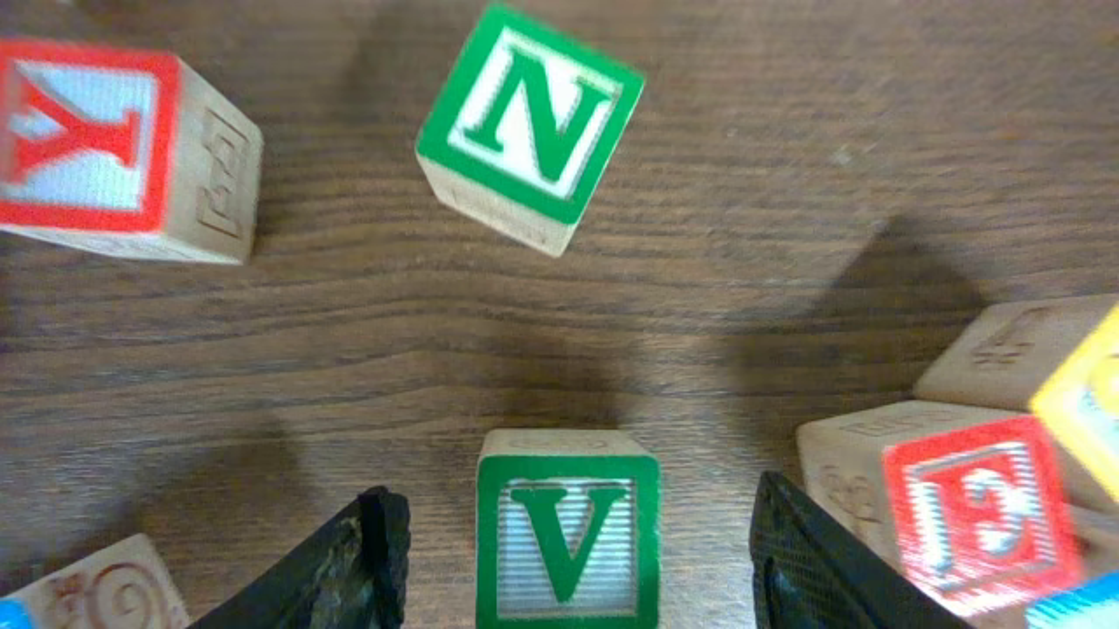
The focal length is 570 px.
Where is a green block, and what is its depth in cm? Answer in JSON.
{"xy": [521, 130], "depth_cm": 9.6}
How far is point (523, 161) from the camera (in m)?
0.095
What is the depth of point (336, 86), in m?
0.125
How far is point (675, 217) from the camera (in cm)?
12.9
